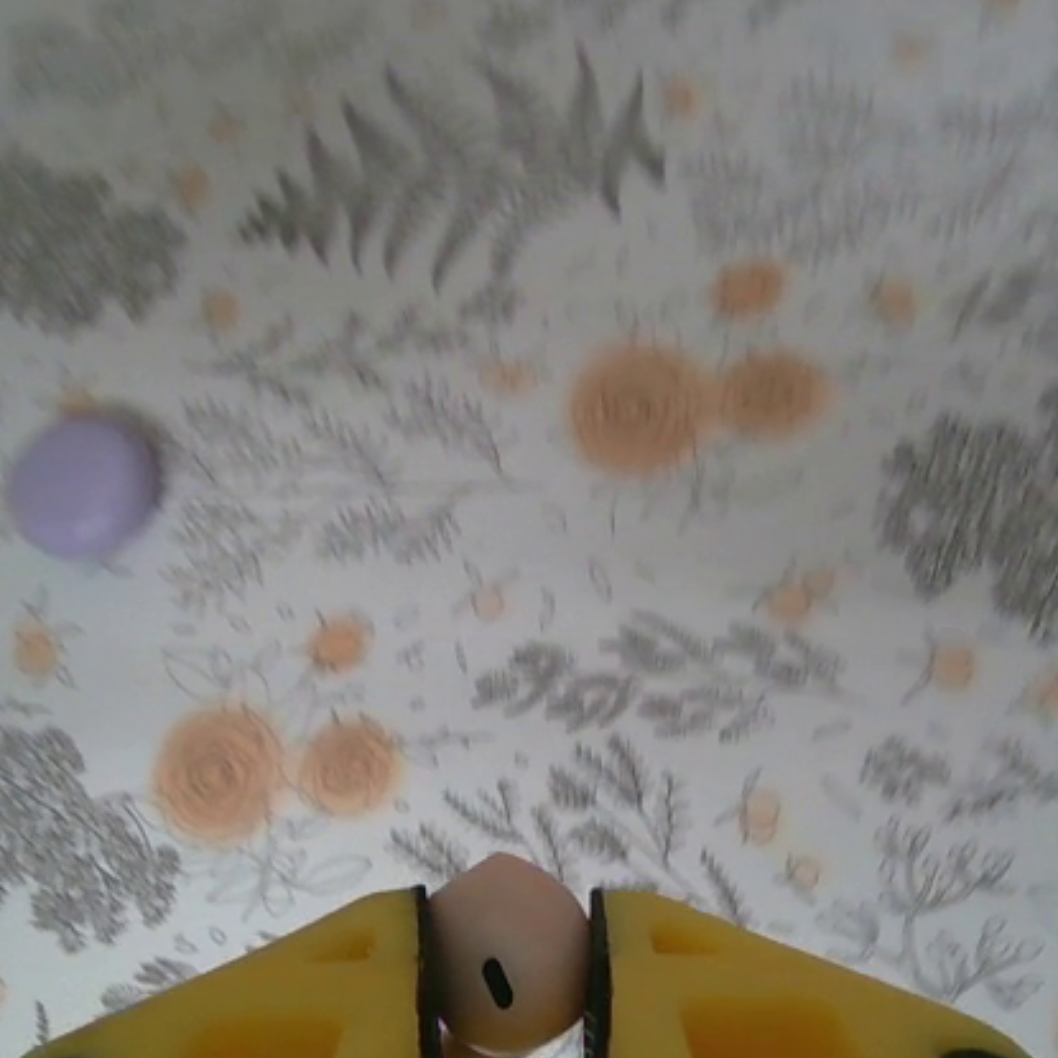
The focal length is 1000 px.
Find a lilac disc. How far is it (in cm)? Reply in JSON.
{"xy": [80, 490], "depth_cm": 31.9}
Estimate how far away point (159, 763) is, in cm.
30.9
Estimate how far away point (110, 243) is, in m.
0.373
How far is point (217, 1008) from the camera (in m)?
0.070
